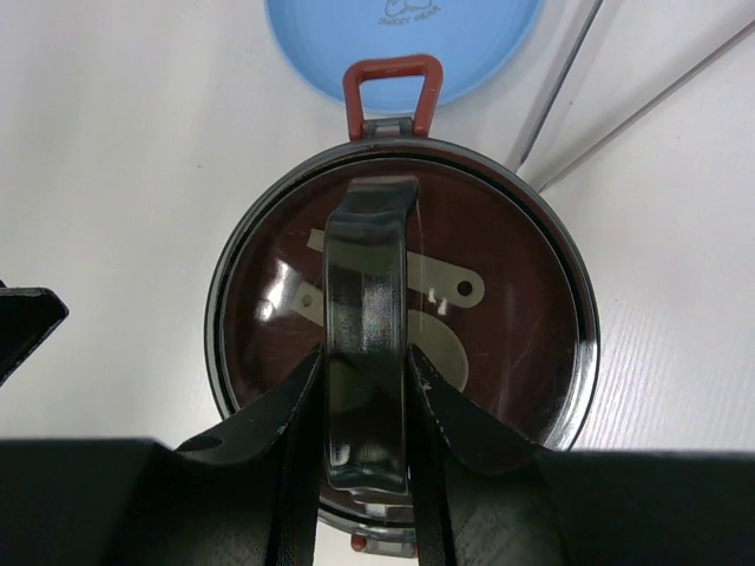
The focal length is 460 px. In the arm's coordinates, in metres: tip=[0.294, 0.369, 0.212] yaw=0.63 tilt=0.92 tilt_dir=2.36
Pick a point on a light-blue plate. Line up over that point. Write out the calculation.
Light-blue plate: at (323, 35)
Going straight down, the gripper lands at: (365, 349)
Offset right in the picture ≈ -0.072 m
Offset up in the picture ≈ 0.215 m
Picture right, in the arm's axes = (cos(yaw), sin(yaw)) = (cos(0.63), sin(0.63)) = (0.808, 0.589)
Picture up, in the arm's axes = (-sin(yaw), cos(yaw)) = (-0.589, 0.808)
Move = offset right × picture right + offset up × picture up = -0.072 × (0.808, 0.589) + 0.215 × (-0.589, 0.808) = (-0.185, 0.131) m
Target = tip + move = (0.294, 0.369) + (-0.185, 0.131) = (0.109, 0.500) m
Distance to move = √((-0.185)² + 0.131²) = 0.227 m
Lined up before moving (within 0.02 m)? 0.227 ≥ 0.02, so no
